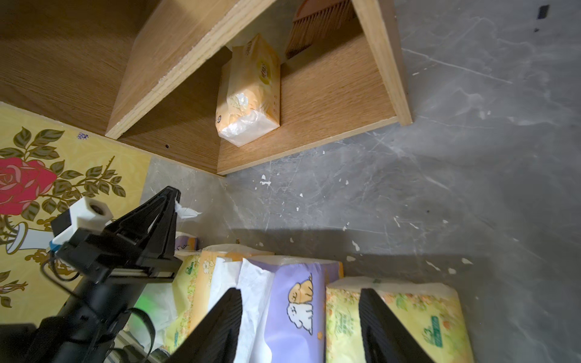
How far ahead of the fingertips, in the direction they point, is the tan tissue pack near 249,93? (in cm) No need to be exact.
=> Approx. 22 cm
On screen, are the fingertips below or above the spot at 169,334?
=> Above
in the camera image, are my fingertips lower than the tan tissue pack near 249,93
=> Yes
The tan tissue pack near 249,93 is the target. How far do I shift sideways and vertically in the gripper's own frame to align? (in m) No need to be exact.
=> Left 0.06 m; up 0.07 m
